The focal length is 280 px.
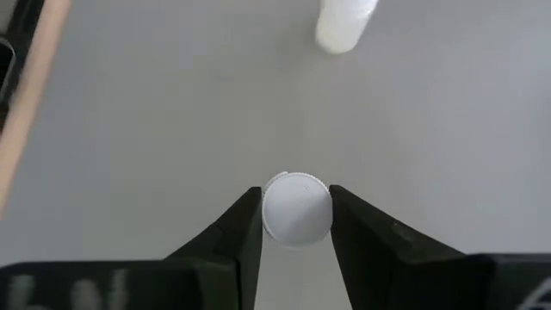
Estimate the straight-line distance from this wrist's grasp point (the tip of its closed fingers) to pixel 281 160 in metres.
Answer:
0.080

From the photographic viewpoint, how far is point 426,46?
0.216 meters

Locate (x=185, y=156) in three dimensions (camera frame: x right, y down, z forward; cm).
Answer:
(-5.9, 0.2, 18.6)

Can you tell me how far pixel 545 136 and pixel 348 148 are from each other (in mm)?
145

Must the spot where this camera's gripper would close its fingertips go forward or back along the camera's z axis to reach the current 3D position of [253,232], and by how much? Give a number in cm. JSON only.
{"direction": "back", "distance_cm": 3.3}

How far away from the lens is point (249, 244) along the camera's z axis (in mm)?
71

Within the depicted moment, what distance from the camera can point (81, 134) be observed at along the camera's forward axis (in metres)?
0.188

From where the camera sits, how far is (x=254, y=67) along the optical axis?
205mm

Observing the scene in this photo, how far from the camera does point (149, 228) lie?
174 millimetres

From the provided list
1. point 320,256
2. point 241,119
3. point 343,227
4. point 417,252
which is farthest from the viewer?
point 241,119

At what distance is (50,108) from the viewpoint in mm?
192

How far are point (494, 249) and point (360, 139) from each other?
11.0 cm

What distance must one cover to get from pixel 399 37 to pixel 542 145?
0.420ft

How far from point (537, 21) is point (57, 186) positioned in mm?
378

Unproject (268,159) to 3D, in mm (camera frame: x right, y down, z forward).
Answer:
(-4, 4, 188)

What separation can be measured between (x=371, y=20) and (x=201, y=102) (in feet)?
0.481

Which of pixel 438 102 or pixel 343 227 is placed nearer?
pixel 343 227

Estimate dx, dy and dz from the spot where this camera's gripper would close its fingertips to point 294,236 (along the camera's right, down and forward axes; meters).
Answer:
(-0.004, 0.009, -0.015)

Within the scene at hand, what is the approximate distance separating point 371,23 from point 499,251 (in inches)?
7.31

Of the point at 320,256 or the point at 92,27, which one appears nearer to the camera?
the point at 320,256

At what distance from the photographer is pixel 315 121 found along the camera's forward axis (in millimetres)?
196

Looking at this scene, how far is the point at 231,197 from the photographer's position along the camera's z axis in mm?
181

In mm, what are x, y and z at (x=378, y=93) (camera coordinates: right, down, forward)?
(76, -43, 204)

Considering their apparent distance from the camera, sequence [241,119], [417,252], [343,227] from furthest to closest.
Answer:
[241,119] → [343,227] → [417,252]

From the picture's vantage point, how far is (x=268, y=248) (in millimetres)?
174

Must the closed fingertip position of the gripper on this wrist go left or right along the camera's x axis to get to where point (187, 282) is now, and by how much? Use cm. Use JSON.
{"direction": "left", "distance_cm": 2.2}

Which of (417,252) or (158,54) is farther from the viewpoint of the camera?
(158,54)
